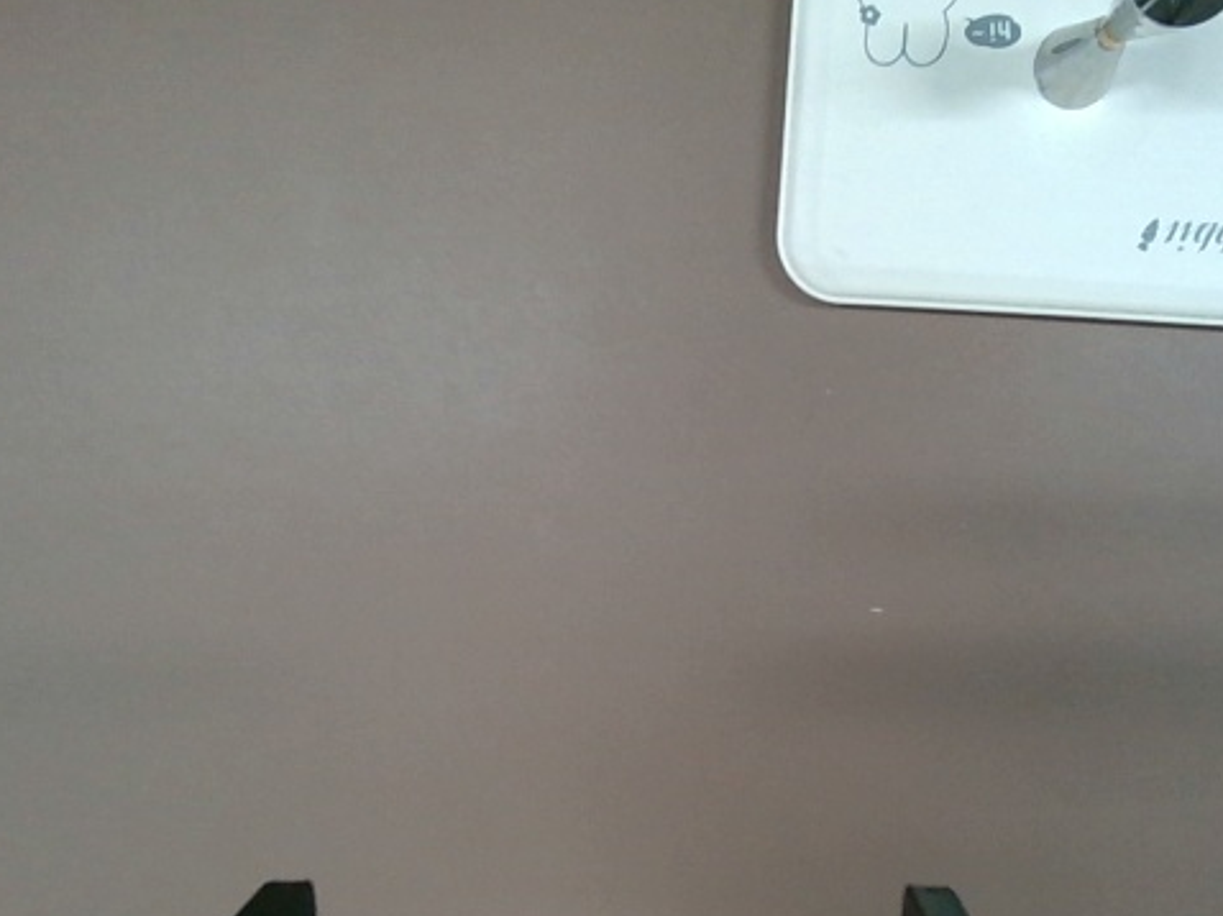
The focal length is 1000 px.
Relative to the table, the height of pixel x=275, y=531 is 0 centimeters.
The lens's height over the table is 54 centimeters.
